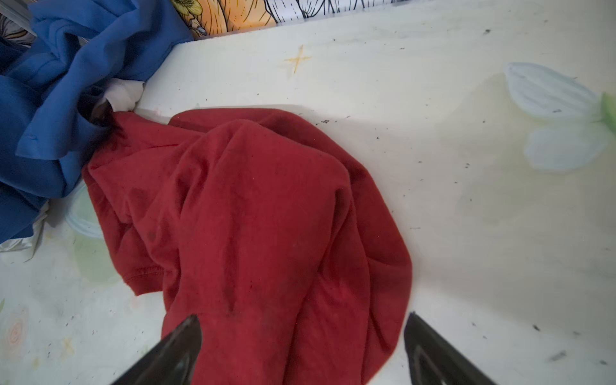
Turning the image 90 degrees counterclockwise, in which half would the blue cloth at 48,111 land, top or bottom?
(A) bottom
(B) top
(A)
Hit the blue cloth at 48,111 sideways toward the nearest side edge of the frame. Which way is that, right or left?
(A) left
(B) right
(A)
